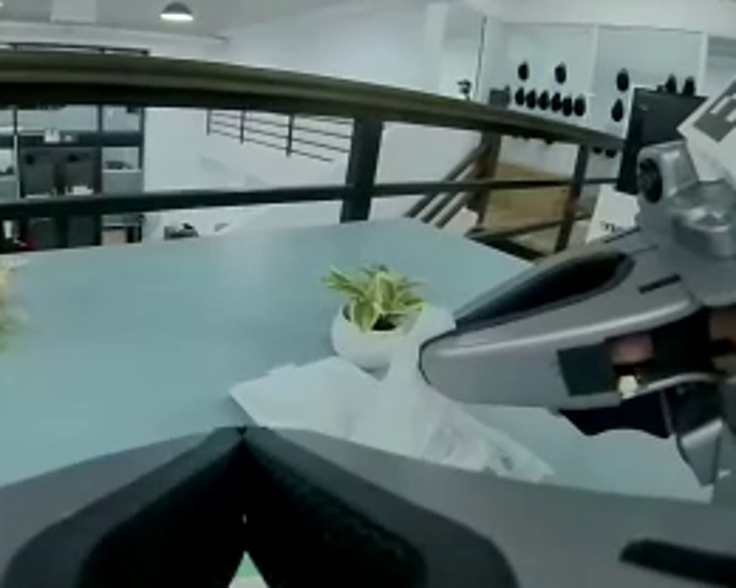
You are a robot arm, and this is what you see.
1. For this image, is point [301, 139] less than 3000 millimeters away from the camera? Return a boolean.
false
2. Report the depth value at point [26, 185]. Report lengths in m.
5.264 meters
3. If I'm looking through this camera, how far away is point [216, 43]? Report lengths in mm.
5932 millimeters
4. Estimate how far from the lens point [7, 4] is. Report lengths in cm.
351.5 centimeters
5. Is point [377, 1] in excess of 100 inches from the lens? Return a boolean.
true
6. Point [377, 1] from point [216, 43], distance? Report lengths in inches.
130.0 inches
